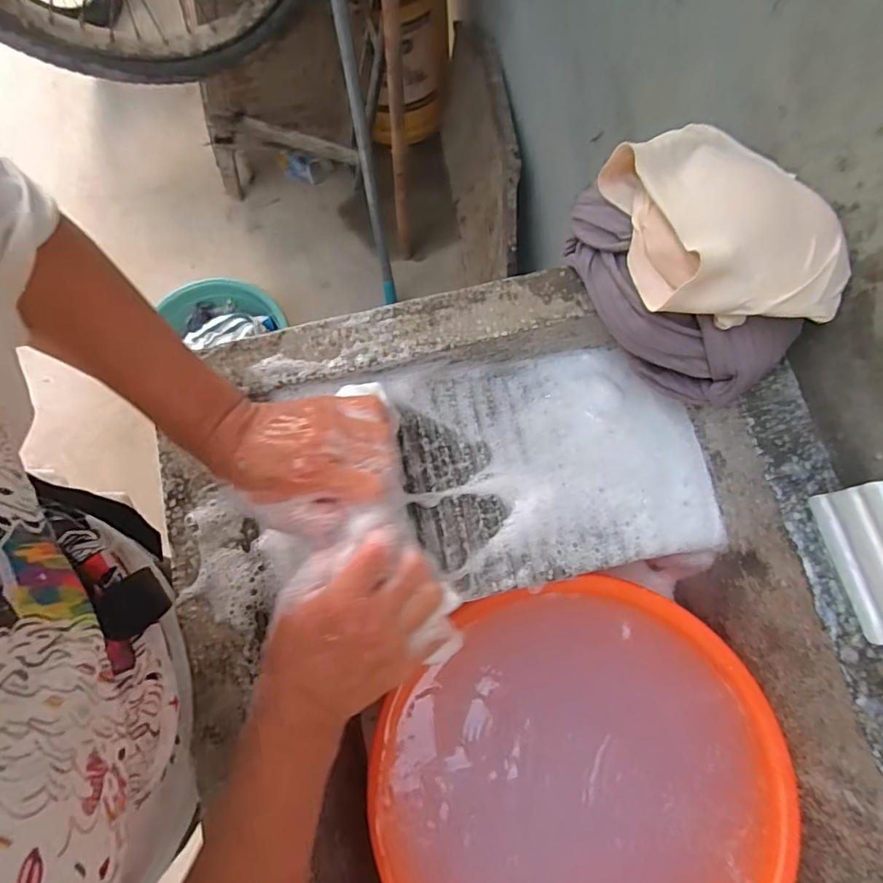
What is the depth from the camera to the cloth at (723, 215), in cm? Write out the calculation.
Edge pixels: (627, 254), (849, 256)
Real size parallel to the image plane ~ 15.1 cm
Size in the image = sqrt((849 - 627)**2 + (256 - 254)**2) = 222 px
Focal length ~ 550 px
Depth = focal length * real size / size in the image = 550 * 15.1 / 222 = 37.4 cm
